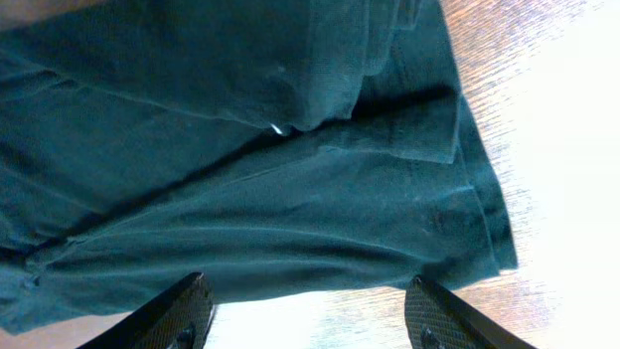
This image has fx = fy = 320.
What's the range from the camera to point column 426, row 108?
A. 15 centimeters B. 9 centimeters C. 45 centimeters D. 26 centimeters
A.

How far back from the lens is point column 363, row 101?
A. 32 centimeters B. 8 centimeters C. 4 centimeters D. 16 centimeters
D.

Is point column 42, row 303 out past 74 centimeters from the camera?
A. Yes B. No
B.

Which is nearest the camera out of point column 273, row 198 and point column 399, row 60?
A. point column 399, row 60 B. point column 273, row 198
A.

